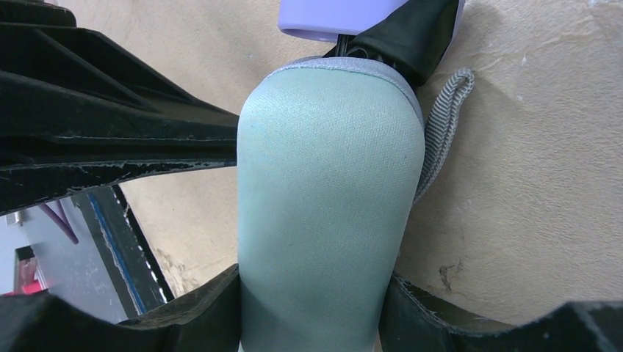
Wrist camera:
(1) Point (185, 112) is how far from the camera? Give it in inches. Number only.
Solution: 4.6
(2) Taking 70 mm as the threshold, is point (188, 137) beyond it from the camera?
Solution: yep
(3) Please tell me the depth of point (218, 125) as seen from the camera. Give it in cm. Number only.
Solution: 11.8
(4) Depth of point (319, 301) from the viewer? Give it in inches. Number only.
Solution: 4.2
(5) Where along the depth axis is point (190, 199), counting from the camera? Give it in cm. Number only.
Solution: 25.4
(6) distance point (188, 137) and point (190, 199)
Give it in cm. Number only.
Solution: 15.6
